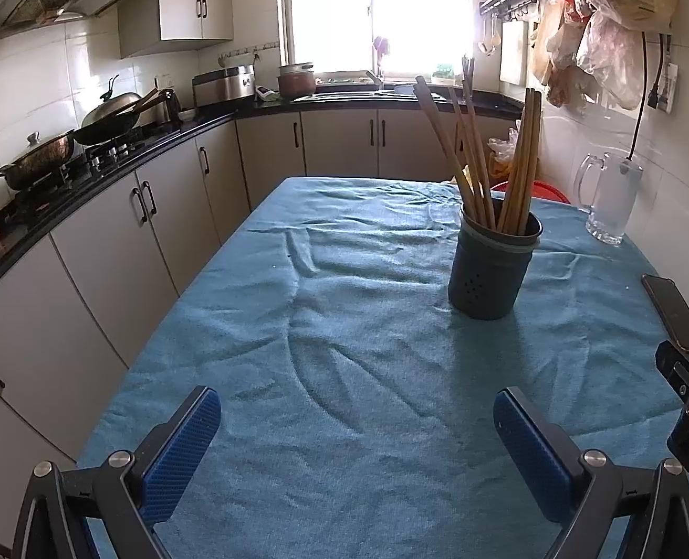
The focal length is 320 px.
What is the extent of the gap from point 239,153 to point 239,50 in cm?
85.8

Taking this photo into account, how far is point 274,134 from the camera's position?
1493mm

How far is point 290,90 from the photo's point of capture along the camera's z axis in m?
1.634

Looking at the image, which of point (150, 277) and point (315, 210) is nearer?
point (315, 210)

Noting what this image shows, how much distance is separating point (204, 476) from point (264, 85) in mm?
2179

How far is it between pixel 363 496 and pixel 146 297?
1.104 metres

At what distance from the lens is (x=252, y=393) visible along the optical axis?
0.250 metres

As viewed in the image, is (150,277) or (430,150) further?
(430,150)

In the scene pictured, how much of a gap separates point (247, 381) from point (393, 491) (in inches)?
5.93

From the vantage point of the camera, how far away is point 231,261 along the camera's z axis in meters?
0.404

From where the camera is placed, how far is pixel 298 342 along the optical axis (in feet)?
0.966

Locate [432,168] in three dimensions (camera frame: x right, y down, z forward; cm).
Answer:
(42.3, -54.4, 146.0)

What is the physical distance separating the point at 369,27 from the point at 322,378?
212.2 cm

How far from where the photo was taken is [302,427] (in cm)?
22.5

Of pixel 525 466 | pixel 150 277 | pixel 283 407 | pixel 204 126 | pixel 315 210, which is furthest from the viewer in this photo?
pixel 204 126

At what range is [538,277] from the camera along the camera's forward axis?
1.180 ft

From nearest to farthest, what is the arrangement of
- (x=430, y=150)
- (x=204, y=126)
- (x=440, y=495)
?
(x=440, y=495) → (x=204, y=126) → (x=430, y=150)

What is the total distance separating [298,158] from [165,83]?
1043 mm

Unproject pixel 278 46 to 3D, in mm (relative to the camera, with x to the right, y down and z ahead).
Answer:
(-436, -1486, 1636)

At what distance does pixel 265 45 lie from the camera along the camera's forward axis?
5.354 feet

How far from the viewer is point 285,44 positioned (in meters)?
1.663

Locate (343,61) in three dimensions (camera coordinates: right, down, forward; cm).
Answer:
(-2.0, -140.6, 173.7)

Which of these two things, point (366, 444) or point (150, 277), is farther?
point (150, 277)
